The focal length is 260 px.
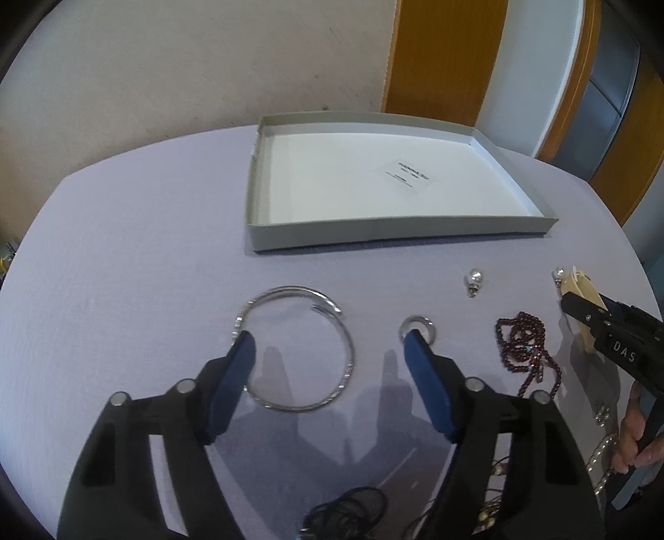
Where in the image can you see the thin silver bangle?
(297, 349)

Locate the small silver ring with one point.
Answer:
[419, 326]

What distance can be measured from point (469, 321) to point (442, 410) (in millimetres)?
100

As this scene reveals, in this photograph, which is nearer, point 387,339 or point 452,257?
point 387,339

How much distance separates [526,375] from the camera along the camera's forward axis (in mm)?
126

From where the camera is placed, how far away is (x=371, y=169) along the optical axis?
0.23 m

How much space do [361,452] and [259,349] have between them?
0.256 feet

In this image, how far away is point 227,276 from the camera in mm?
159

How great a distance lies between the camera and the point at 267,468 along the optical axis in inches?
3.79

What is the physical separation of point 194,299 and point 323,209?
11.7 centimetres

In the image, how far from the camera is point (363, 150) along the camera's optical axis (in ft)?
0.84

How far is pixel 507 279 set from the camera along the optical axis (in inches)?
6.73

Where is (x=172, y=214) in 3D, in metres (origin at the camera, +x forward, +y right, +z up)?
(0.191, -0.143, 0.051)

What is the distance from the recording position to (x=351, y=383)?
4.96 inches

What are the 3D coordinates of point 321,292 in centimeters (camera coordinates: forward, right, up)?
(15.7, -0.7, -1.2)

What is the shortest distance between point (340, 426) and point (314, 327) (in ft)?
0.19

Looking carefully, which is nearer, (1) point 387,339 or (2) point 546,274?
(1) point 387,339

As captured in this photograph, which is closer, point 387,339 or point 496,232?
point 387,339

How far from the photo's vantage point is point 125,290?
0.478 ft
